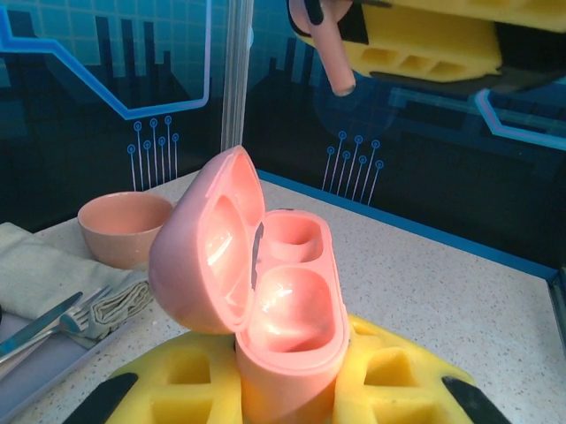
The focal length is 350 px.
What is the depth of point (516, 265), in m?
0.623
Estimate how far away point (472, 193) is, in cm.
64.5
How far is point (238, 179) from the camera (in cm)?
8.7
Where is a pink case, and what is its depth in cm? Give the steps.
Pixel: (289, 324)
Edges: (187, 190), (333, 382)
Size in the image = sqrt((333 - 187)**2 + (382 - 190)**2) = 241 px
Real size ~ 4.4 cm
Depth = focal length * real size / size in the image = 350 * 4.4 / 241 = 6.4 cm
